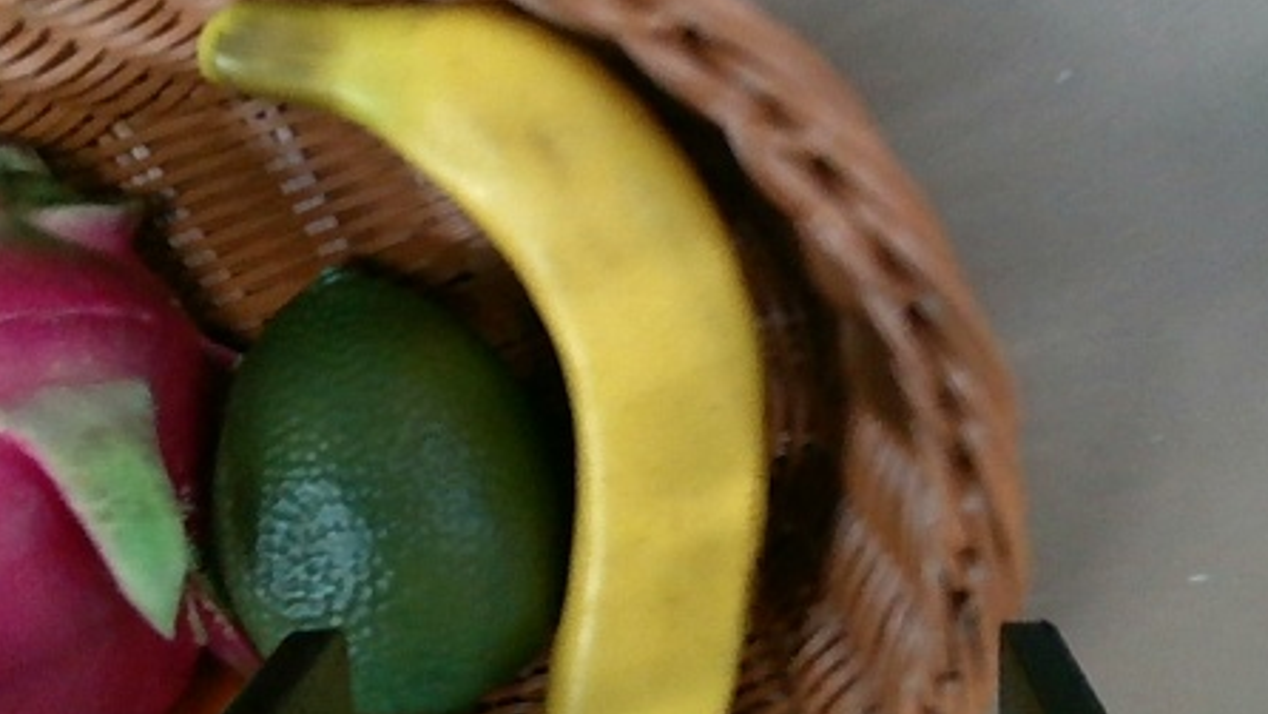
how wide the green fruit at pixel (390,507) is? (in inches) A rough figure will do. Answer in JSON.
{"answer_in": 3}
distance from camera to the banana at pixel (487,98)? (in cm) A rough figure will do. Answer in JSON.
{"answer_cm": 18}
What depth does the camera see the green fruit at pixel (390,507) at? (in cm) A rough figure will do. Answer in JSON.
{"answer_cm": 19}
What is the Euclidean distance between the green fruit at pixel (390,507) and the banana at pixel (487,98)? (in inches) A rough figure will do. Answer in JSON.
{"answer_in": 3}
